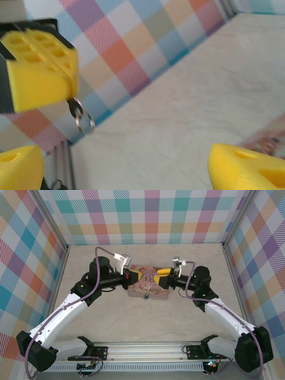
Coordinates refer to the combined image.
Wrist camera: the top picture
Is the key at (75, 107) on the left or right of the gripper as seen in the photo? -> left
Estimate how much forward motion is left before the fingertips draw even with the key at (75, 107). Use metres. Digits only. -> 0.053
